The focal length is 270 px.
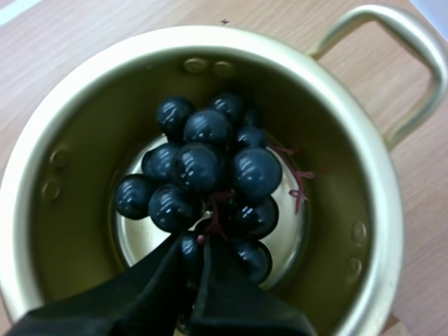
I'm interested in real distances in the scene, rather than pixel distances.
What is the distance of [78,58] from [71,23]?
30 millimetres

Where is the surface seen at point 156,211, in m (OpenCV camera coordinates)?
(-0.026, 0.015, 0.102)

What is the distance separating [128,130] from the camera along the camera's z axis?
0.16 m

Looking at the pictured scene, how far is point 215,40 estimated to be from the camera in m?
0.12

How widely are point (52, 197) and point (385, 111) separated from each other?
20.7 cm

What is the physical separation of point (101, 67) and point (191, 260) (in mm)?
92

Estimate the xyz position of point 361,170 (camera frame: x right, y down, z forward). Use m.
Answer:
(0.053, 0.000, 0.106)

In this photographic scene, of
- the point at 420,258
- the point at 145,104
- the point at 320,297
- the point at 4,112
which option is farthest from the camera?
the point at 4,112

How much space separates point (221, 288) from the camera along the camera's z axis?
66mm

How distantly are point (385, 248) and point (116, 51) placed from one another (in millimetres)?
136

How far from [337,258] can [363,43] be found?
15.4 centimetres

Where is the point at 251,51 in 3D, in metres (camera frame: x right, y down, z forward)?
(0.011, -0.051, 0.115)

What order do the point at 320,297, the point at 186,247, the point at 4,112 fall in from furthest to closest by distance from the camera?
1. the point at 4,112
2. the point at 320,297
3. the point at 186,247

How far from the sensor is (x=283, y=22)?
0.644 ft

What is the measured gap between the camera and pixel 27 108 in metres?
0.20

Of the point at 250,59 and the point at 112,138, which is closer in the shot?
the point at 250,59

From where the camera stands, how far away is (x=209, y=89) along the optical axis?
0.14m

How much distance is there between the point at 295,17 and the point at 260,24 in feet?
0.09

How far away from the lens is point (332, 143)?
0.393ft

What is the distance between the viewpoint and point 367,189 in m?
0.10

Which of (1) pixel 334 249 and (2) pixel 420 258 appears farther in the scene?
(2) pixel 420 258

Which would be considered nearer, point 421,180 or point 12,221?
point 12,221

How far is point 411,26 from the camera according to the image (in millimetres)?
94
